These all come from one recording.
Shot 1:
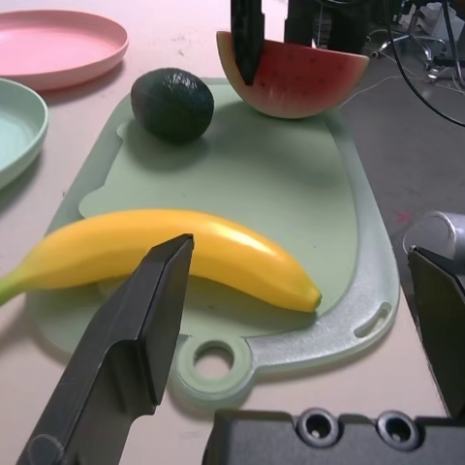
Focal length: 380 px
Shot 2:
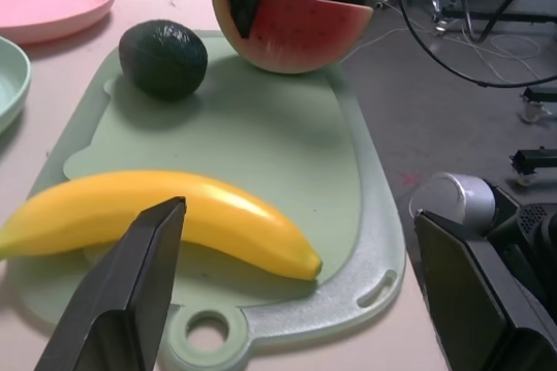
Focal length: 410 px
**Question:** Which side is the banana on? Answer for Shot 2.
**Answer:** Left.

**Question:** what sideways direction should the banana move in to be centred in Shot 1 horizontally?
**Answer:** Right.

